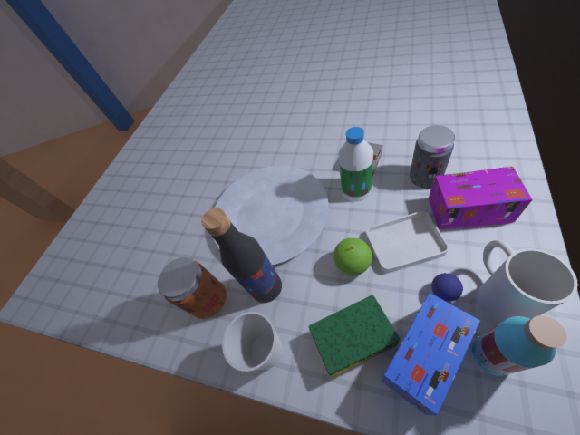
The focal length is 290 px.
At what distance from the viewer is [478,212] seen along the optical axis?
473 millimetres

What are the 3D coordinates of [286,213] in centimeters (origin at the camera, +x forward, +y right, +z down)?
(60.5, -0.7, -0.9)

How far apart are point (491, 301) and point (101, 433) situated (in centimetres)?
168.7

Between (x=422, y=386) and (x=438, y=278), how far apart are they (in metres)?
0.162

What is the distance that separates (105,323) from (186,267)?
253 mm

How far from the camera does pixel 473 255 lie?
48.2 centimetres

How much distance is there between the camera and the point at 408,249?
0.507 meters

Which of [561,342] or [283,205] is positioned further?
[283,205]

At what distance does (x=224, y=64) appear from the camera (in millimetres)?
1036

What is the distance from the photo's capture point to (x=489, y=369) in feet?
1.241

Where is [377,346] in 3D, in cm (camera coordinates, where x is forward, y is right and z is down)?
(40.2, 12.3, 18.1)

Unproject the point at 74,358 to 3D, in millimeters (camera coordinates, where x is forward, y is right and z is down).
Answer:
(1527, -1147, 751)

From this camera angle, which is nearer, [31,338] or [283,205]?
[283,205]

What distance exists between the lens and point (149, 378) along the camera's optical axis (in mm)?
1390

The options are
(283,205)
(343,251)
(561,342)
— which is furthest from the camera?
(283,205)

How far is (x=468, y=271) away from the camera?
469 mm

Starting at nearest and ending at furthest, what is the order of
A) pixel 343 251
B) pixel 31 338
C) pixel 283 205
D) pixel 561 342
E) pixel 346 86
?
pixel 561 342 < pixel 343 251 < pixel 283 205 < pixel 346 86 < pixel 31 338

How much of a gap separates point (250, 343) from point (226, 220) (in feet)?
0.774

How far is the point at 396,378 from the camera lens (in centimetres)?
34.6

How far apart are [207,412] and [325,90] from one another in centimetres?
137.7

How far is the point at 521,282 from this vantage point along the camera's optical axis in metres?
0.424

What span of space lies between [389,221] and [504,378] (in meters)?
0.275
